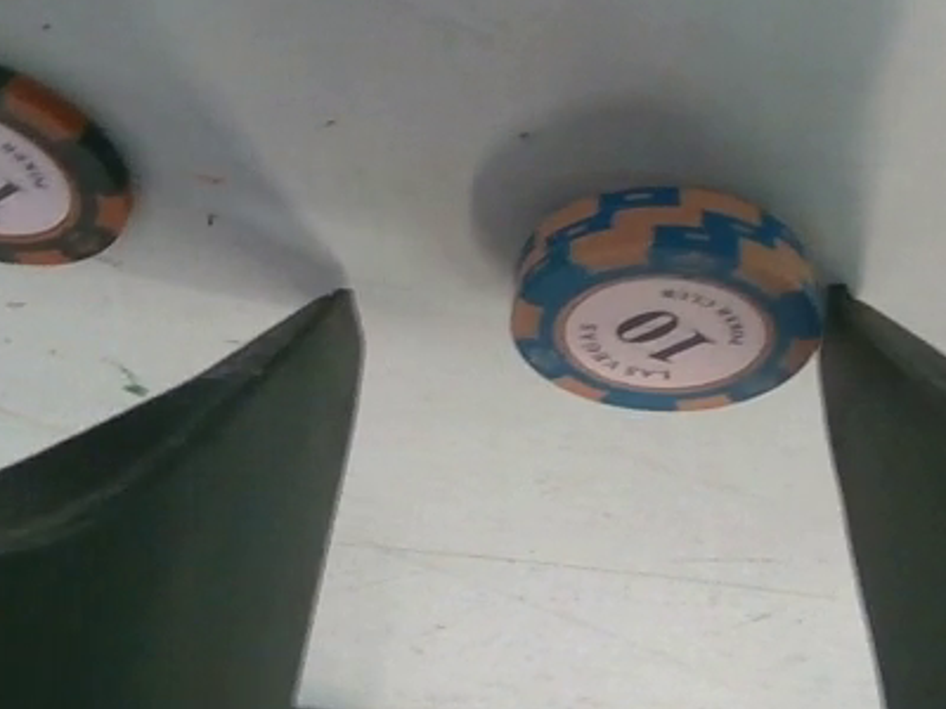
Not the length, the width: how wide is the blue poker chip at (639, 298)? approx. 38 mm
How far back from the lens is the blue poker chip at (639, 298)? approx. 127 mm
